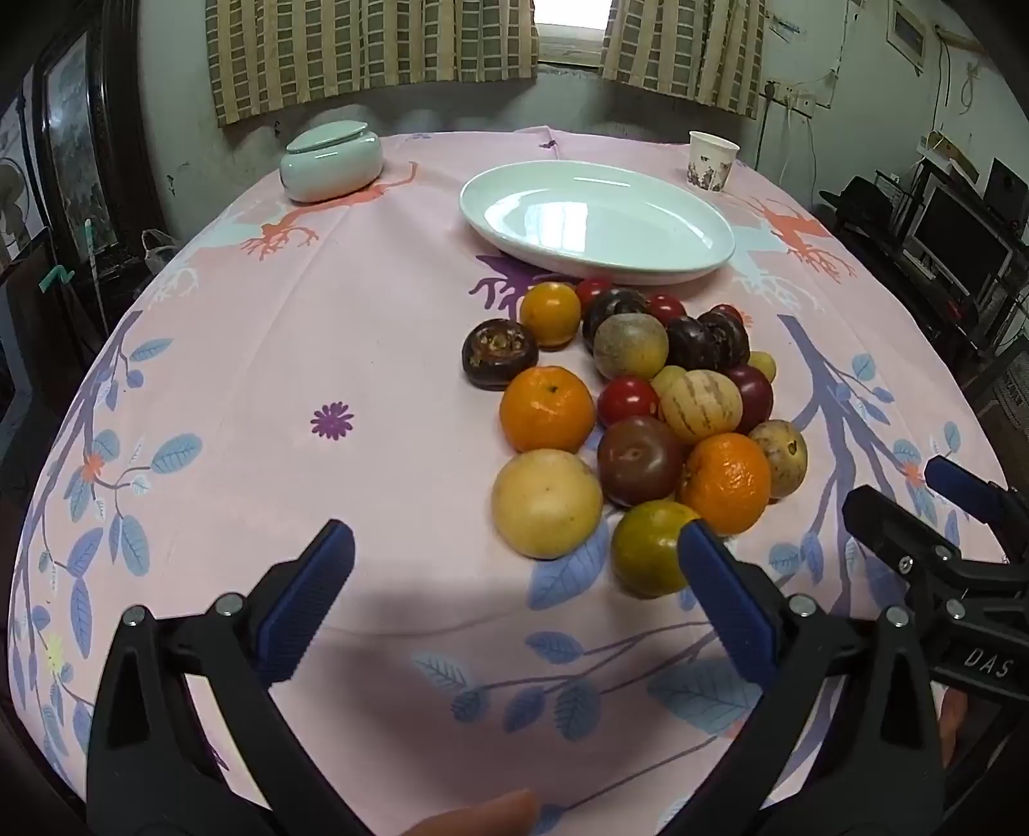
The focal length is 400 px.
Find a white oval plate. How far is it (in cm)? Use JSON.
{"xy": [563, 216], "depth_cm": 35.3}
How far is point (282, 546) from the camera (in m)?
0.155
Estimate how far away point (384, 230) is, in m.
0.330
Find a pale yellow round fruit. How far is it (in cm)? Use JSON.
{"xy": [548, 500], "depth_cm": 14.7}
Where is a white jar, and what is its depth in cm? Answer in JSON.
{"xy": [334, 158], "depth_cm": 36.2}
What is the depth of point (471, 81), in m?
0.725
